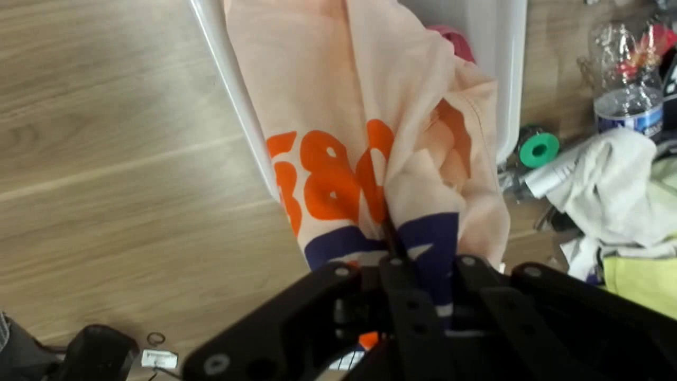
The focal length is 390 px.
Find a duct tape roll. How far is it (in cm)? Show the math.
Pixel: (539, 143)
Opposite edges: (533, 167), (542, 129)
Apparent size = √((542 − 533)² + (167 − 129)²) = 39 px
Physical size ≈ 5.2 cm
Distance from the camera = focal length × physical size / apparent size = 390 × 5.2 / 39 = 52.0 cm
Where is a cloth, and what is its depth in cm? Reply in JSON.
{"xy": [621, 217], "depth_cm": 50.1}
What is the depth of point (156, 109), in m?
0.463
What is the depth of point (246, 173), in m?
0.524
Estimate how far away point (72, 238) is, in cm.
57.5
